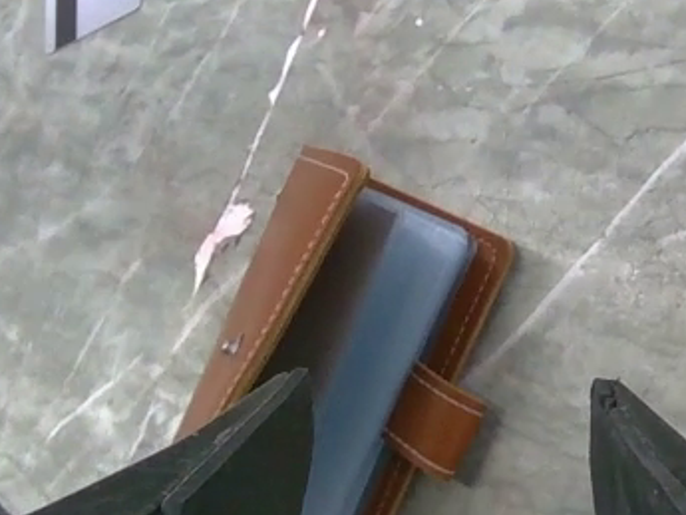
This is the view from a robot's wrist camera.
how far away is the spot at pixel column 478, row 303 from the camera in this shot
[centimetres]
Depth: 21.8 centimetres.

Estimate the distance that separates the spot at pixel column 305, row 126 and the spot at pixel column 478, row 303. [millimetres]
Approximately 89 millimetres.

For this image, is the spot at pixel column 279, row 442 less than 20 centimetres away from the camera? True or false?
true

